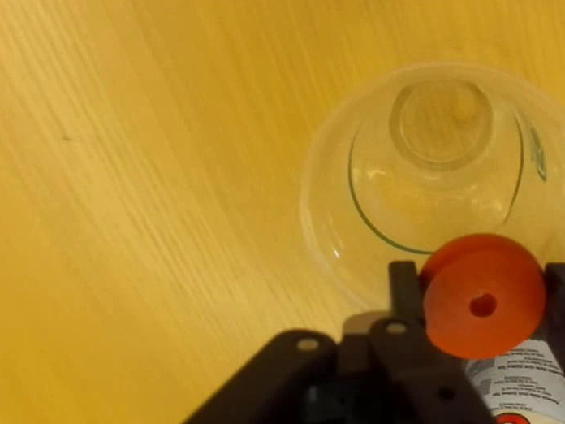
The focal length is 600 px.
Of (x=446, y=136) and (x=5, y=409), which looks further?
(x=5, y=409)

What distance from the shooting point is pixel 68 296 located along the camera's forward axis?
379 millimetres

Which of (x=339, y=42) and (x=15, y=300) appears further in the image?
(x=15, y=300)

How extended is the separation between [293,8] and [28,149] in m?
0.16

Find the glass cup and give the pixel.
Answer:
(445, 187)

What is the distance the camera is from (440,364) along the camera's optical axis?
104 millimetres

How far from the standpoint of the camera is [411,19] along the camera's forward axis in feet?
0.88

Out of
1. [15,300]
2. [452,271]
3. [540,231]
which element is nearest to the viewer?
[452,271]

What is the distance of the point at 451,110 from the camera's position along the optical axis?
0.921 ft

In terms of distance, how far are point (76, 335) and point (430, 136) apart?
0.818ft

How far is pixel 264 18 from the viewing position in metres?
0.28

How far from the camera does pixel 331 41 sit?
0.28m

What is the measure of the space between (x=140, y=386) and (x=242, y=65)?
8.64 inches

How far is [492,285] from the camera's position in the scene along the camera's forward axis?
0.16 m

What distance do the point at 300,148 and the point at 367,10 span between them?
75 mm

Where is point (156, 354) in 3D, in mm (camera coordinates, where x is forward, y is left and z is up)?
(383, 76, -88)

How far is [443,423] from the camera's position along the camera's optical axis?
8.7 cm

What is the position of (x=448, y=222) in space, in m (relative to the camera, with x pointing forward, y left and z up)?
(0.304, -0.087, -0.005)
